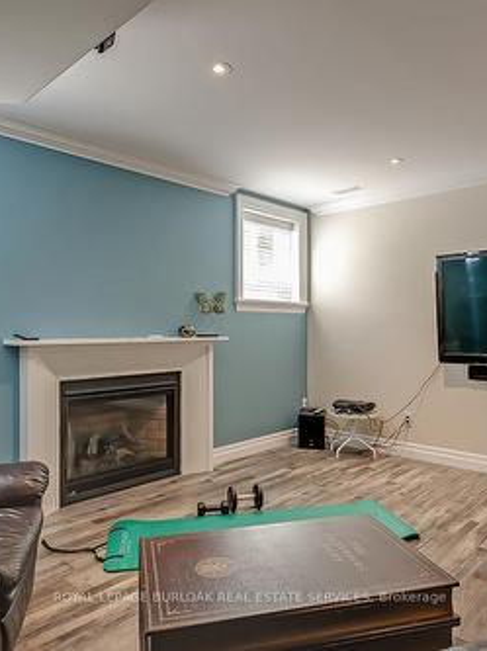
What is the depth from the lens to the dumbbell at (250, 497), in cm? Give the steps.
Opposite edges: (223, 502), (265, 496)
Actual size across the view ≈ 27.1 cm
Size in pixels = √((265 - 223)² + (502 - 496)²) = 42 px
Focal length ≈ 480 px
Distance = focal length × actual size / size in pixels = 480 × 27.1 / 42 = 309.7 cm
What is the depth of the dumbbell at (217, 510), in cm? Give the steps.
Opposite edges: (195, 511), (233, 510)
Actual size across the view ≈ 23.2 cm
Size in pixels = √((233 - 195)² + (511 - 510)²) = 38 px
Distance = focal length × actual size / size in pixels = 480 × 23.2 / 38 = 293.1 cm
